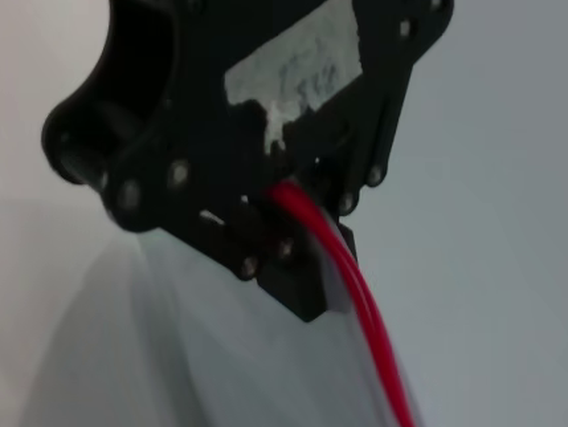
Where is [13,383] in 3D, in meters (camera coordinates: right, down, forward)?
(-0.105, 0.066, 0.315)

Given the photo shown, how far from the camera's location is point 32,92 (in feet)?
1.111

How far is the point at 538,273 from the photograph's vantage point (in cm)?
37.1

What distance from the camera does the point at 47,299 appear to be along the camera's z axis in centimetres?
32.6

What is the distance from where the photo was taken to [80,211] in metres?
0.336

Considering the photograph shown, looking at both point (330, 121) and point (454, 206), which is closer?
point (330, 121)

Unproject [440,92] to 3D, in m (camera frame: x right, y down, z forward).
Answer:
(0.081, -0.063, 0.414)

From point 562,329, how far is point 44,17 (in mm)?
266

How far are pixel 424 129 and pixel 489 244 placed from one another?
70 mm

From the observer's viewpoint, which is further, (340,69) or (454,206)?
(454,206)

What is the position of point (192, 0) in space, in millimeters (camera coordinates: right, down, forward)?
(-12, -28, 107)

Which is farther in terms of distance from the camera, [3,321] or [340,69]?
[3,321]

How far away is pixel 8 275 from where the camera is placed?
1.054ft

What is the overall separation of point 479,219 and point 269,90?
11.27 inches

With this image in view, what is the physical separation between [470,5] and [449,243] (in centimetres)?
12.4

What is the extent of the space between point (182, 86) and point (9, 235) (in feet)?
0.767

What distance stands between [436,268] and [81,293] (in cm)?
17.2

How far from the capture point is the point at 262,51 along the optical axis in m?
0.118

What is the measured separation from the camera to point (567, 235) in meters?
0.367

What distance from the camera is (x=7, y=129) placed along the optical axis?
1.086ft

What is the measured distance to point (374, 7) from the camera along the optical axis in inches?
5.00
